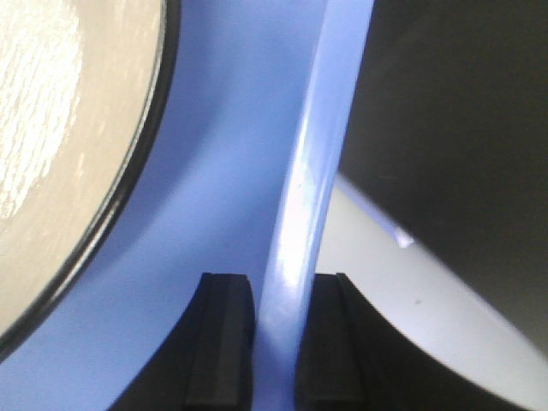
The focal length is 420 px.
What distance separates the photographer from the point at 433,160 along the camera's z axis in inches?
13.05

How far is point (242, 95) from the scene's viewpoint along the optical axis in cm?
18.6

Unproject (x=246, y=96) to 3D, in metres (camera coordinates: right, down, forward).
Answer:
(-0.012, -0.042, 0.187)

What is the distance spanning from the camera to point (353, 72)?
9.9cm

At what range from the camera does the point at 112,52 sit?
15.1 centimetres

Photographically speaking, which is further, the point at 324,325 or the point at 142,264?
the point at 142,264

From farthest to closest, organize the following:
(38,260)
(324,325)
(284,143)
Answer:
1. (284,143)
2. (38,260)
3. (324,325)

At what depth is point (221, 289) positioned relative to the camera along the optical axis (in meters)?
0.096

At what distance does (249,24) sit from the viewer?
190mm

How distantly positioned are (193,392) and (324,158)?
0.054m

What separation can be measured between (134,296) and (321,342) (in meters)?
0.125

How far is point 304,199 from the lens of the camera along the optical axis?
0.315 feet

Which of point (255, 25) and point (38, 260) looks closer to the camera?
point (38, 260)

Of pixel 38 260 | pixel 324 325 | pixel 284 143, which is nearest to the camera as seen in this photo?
pixel 324 325

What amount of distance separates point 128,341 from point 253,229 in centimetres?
7.1

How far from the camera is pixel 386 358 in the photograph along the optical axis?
72 millimetres

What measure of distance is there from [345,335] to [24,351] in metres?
0.156

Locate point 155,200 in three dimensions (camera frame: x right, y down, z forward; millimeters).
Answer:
(-50, 4, 181)

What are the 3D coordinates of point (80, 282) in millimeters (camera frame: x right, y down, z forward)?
(-80, 38, 177)

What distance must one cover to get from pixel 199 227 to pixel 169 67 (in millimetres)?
78

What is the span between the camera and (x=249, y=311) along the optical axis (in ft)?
0.298

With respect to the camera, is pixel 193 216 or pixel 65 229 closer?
pixel 65 229

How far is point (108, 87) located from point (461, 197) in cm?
27.5
